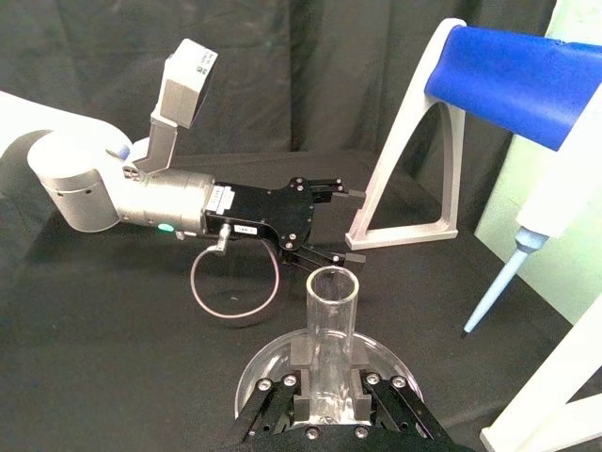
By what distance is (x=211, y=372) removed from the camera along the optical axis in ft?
1.08

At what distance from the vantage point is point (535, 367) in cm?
35.6

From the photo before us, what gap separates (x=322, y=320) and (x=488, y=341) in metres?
0.33

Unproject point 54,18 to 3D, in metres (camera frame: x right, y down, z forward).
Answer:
(-0.404, -0.342, 0.602)

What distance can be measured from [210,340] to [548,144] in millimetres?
329

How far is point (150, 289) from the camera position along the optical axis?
16.27 inches

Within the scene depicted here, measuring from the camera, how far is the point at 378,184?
0.46 meters

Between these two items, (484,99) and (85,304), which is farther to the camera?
(85,304)

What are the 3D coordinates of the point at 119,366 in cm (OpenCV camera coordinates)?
(-16.1, 12.5, 32.9)

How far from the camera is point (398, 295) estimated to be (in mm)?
432

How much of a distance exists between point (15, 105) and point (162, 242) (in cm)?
21.5

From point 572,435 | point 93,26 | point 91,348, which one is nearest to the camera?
point 572,435

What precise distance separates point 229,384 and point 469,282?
12.32 inches

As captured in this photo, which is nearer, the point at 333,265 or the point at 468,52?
the point at 333,265

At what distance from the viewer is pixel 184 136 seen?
2.405 ft

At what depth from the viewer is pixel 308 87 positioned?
0.74 metres

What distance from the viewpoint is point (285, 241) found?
0.32 metres

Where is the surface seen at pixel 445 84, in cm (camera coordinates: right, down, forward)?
(14.7, -14.4, 37.2)

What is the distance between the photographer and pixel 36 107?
1.157 feet

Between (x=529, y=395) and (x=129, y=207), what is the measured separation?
0.34 metres

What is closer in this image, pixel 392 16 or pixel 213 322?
pixel 213 322

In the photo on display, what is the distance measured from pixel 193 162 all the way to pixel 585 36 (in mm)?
743

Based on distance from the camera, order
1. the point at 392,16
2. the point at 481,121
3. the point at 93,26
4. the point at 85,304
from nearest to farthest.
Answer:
1. the point at 85,304
2. the point at 93,26
3. the point at 392,16
4. the point at 481,121
